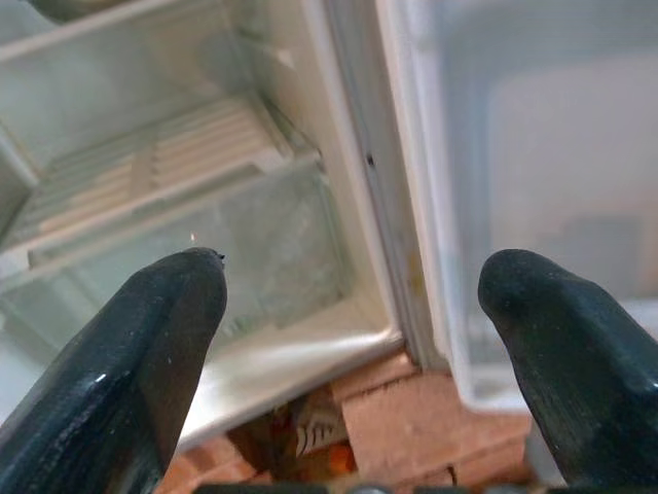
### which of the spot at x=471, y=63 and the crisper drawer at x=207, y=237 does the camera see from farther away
the crisper drawer at x=207, y=237

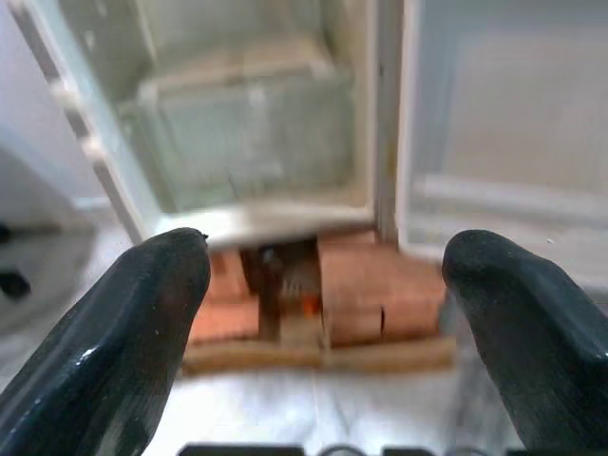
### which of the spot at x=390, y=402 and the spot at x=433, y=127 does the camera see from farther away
the spot at x=390, y=402

